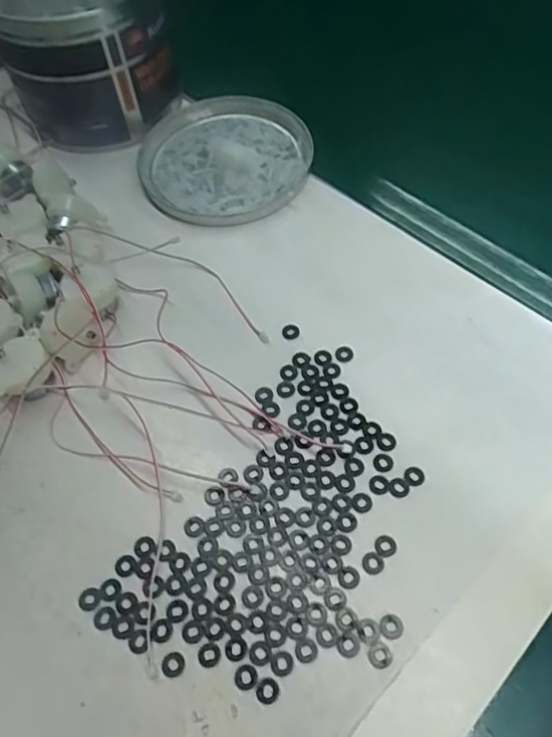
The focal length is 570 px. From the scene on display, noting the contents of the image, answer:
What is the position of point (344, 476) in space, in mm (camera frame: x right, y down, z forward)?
(37, 57, 305)

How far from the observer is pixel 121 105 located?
42.2 cm

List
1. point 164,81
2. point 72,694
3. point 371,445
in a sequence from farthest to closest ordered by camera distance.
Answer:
point 164,81 > point 371,445 > point 72,694

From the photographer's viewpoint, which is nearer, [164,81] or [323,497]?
[323,497]

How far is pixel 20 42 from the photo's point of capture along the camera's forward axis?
0.382 metres

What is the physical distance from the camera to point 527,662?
0.843 feet

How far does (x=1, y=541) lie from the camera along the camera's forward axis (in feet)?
0.970

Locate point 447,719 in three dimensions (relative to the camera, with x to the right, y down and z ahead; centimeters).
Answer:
(7.3, 15.0, 24.7)

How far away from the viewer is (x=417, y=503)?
29.5cm

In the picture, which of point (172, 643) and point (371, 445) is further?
point (371, 445)

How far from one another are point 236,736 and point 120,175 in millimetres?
373

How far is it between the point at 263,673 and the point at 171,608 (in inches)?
2.06

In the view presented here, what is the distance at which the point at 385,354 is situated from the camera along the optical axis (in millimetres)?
342

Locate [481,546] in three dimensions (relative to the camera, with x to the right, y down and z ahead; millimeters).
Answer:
(101, 87, 281)

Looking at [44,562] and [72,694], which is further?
[44,562]

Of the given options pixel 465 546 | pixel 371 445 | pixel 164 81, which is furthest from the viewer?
pixel 164 81

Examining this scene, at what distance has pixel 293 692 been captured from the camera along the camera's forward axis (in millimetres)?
255

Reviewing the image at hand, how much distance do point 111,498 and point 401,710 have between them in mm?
172

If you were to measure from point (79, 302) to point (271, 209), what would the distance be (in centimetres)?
15.1

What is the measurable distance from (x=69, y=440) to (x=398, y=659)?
0.670ft

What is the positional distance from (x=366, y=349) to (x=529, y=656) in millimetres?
175

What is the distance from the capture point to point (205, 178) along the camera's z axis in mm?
427

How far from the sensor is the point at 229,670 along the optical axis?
261mm
